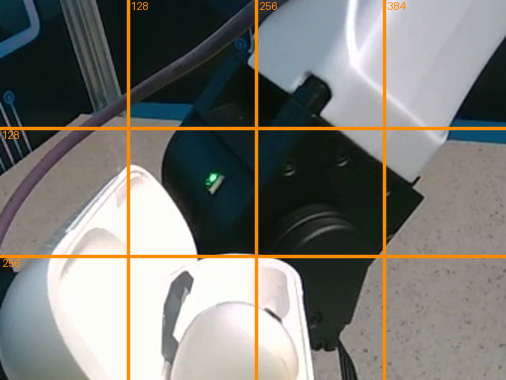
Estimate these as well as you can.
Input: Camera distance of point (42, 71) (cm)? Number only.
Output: 84.5
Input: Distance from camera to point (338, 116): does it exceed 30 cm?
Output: No.
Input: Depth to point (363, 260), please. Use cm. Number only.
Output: 17.9
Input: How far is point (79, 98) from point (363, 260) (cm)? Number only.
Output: 81.7
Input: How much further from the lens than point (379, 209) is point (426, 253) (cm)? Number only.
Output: 34.7
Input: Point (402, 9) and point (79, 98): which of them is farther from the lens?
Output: point (79, 98)
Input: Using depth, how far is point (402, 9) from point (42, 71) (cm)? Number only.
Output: 77.0
